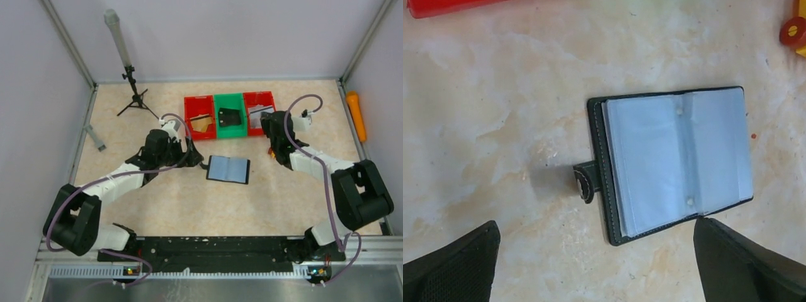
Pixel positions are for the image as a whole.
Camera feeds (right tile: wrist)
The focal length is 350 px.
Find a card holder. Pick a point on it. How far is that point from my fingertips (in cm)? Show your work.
Where the fingertips would meet: at (602, 227), depth ≈ 14.9 cm
Card holder: at (674, 161), depth ≈ 26.4 cm
Forward = object depth - fingertip depth = 26.4 - 14.9 = 11.5 cm
Right of the fingertips ≈ 5.5 cm
Down from the fingertips ≈ -3.5 cm
Straight-line distance = √(forward² + right² + down²) = √(11.5² + 5.5² + (-3.5)²) = 13.2 cm
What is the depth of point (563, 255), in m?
0.231
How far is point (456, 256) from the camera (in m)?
0.101
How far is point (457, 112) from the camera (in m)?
0.196
